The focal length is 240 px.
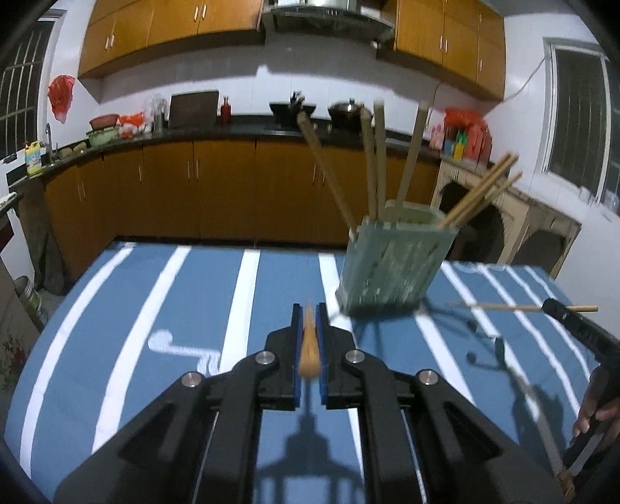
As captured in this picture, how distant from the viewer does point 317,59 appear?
4.593ft

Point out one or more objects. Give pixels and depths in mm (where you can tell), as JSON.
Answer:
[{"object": "pale green perforated utensil holder", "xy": [391, 268], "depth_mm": 276}, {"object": "wooden chopstick", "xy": [309, 351]}]

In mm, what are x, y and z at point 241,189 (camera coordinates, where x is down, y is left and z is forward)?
(-387, 412, 1370)

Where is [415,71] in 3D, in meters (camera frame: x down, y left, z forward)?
(-1.553, -0.909, 1.445)

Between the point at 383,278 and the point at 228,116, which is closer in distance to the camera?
the point at 383,278

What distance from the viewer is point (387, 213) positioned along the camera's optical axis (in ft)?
0.981

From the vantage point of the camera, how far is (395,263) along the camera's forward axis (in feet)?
0.892

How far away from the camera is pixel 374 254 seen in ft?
0.849

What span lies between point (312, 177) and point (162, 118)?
1.385 metres

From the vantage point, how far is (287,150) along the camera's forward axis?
4.166ft

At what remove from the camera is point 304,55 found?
137.3 cm

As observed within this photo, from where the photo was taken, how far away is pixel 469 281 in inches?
16.49

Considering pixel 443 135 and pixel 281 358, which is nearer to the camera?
pixel 281 358

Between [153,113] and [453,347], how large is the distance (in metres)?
2.265

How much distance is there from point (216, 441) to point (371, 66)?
7.068 ft

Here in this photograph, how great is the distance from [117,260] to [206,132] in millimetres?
1120

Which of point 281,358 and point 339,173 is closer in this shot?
point 281,358

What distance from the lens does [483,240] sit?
1151mm
